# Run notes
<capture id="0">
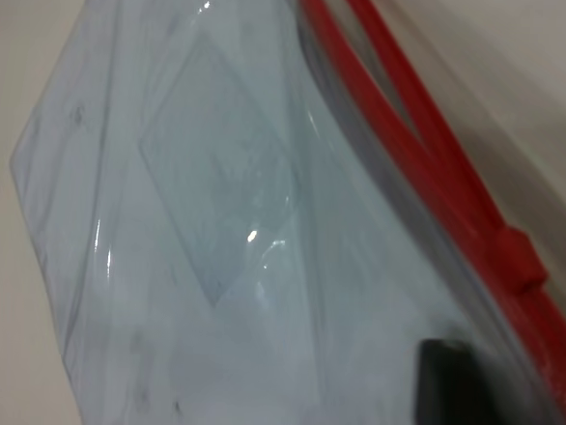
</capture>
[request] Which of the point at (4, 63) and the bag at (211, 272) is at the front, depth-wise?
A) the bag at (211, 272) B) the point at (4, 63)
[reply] A) the bag at (211, 272)
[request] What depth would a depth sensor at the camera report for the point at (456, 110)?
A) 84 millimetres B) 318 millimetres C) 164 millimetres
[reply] C) 164 millimetres
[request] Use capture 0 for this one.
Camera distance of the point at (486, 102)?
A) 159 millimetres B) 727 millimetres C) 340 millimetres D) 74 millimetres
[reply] A) 159 millimetres
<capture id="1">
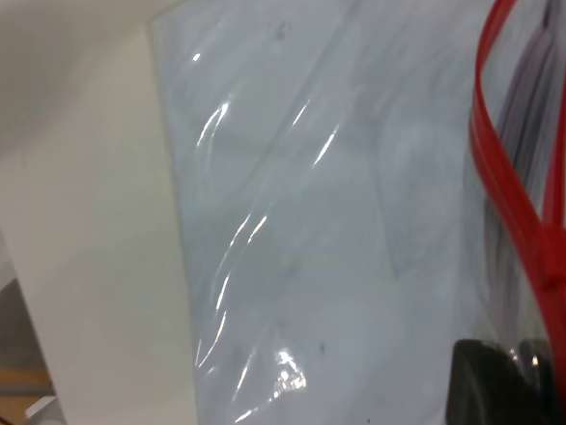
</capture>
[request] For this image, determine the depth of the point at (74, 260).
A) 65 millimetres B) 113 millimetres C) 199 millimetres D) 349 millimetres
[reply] D) 349 millimetres
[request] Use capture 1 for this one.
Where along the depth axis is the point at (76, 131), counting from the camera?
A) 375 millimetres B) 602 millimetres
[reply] A) 375 millimetres
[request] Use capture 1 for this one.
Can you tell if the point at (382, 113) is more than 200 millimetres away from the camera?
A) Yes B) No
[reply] A) Yes
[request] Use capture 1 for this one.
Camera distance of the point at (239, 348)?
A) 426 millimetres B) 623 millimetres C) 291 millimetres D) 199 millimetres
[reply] C) 291 millimetres
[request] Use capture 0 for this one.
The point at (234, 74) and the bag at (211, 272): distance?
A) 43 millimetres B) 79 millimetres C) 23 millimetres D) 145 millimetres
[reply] B) 79 millimetres
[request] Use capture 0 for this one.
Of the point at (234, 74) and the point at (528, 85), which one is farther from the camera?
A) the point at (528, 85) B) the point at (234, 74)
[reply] B) the point at (234, 74)
